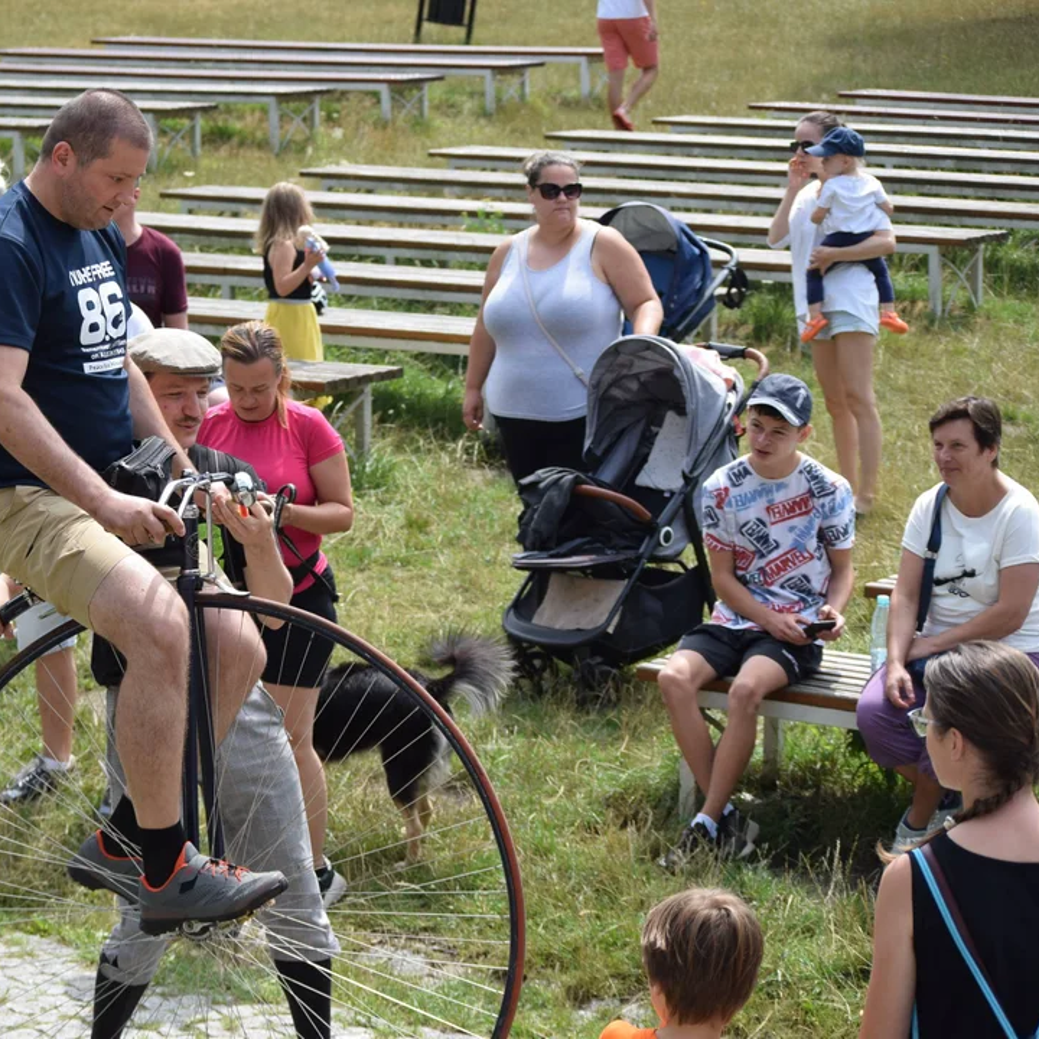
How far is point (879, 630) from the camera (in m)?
5.316
